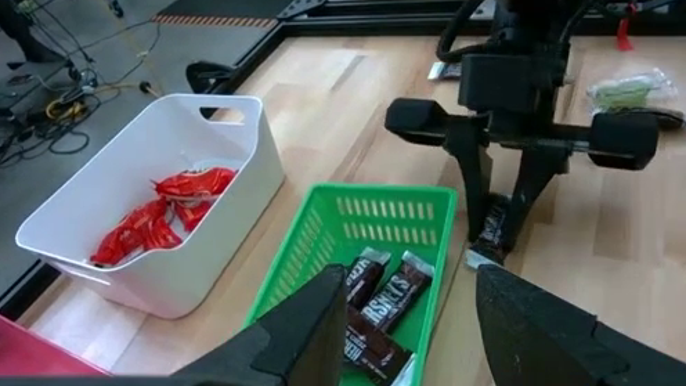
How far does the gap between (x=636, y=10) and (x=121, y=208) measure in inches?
21.91

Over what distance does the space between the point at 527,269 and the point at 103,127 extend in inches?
111.94

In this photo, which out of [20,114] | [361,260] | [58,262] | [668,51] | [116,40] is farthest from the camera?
[116,40]

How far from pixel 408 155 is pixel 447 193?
130 millimetres

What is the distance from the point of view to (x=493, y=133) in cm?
29.9

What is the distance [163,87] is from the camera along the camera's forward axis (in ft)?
9.282

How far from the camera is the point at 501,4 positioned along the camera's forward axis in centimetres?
28.4

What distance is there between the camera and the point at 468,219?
0.338 meters

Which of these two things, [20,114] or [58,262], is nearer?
[58,262]

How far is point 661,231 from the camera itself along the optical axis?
29.9 cm

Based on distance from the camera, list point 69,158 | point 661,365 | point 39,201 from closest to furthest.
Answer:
point 661,365, point 39,201, point 69,158

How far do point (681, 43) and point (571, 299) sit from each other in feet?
1.090

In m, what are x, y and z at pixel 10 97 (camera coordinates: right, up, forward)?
(-2.142, 0.614, 3.026)

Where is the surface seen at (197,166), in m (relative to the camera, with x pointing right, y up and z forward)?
(-0.155, 0.028, 0.491)

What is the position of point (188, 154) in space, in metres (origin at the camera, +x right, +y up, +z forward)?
(-0.164, 0.041, 0.490)

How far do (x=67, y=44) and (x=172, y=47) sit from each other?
1.031 metres

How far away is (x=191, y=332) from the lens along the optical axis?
35.1 centimetres

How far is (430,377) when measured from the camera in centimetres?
27.6

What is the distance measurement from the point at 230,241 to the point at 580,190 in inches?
11.38

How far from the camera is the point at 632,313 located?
266 mm

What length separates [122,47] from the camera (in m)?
3.471

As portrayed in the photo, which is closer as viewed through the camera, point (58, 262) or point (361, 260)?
point (361, 260)

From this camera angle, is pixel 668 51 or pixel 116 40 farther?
pixel 116 40
